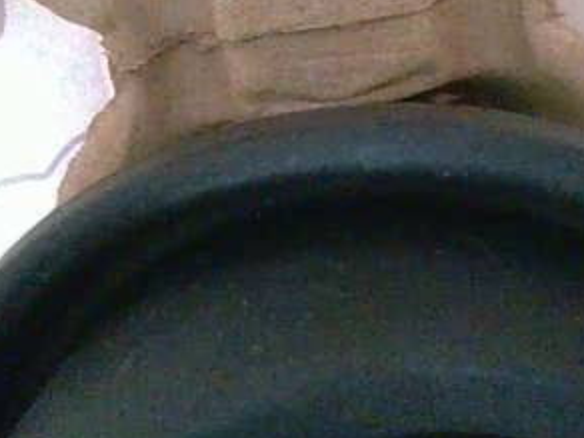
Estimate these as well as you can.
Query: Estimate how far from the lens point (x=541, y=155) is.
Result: Approximately 2.5 inches.
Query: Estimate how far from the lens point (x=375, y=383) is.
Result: Approximately 2.1 inches.
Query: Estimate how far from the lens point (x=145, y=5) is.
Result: Approximately 4.1 inches.
